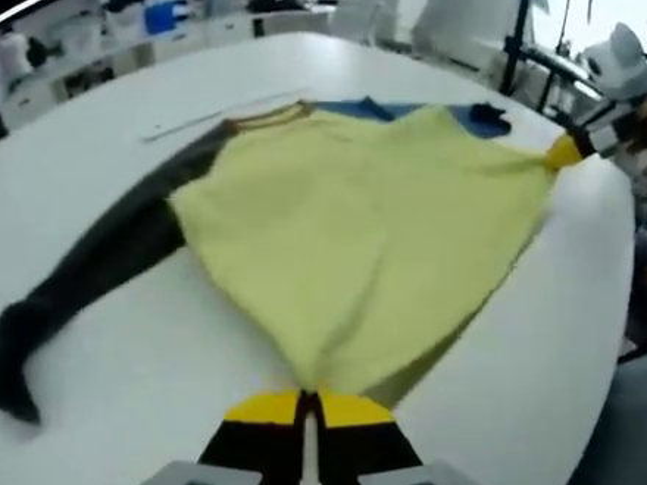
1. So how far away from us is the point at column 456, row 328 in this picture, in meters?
0.188
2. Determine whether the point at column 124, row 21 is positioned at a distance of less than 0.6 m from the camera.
No.
